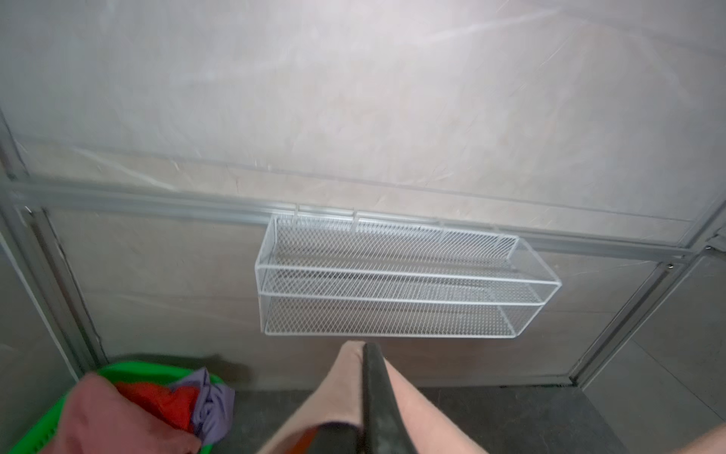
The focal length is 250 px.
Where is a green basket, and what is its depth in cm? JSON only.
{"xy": [134, 371], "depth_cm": 50.7}
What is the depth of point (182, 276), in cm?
48.0
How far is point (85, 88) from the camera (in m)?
0.340
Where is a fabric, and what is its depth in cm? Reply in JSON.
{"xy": [215, 401], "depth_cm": 45.4}
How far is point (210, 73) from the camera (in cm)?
34.8
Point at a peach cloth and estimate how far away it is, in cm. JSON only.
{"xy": [334, 404], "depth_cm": 6.5}
